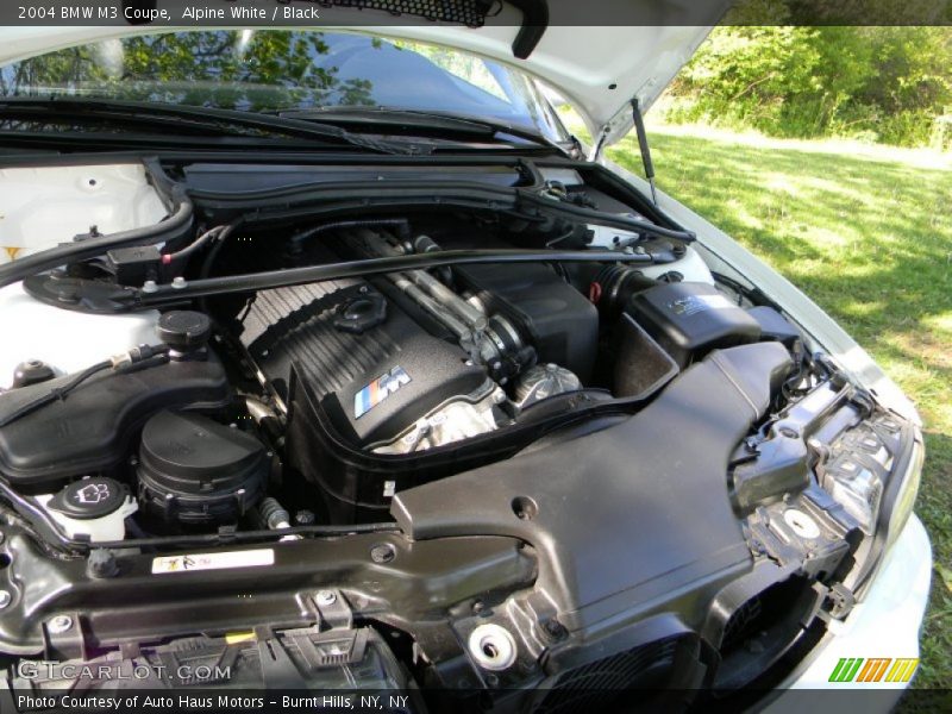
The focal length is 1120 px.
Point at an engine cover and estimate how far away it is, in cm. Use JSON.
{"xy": [358, 357], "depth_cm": 189.0}
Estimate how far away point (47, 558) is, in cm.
148.0
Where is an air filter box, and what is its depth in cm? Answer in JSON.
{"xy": [691, 319], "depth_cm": 205.5}
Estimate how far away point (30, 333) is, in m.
1.723
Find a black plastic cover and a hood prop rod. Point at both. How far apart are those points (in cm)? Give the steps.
Black plastic cover: at (620, 496), depth ≈ 165.0 cm
Hood prop rod: at (644, 148), depth ≈ 265.6 cm
Gap across the image ≈ 72.8 cm
Depth gap = 265.6 − 165.0 = 100.6 cm
Total distance = √(gap across the image² + depth gap²) = √(72.8² + 100.6²) = 124.2 cm
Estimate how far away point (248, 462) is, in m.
1.627
